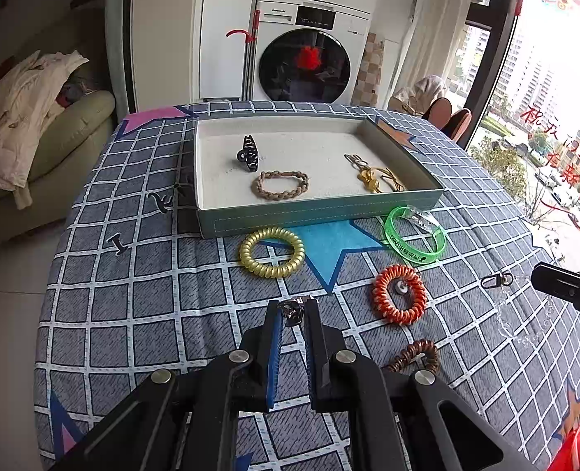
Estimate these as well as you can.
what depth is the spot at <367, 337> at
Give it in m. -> 0.181
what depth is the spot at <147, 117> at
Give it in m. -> 0.406
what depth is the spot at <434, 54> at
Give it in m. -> 0.914
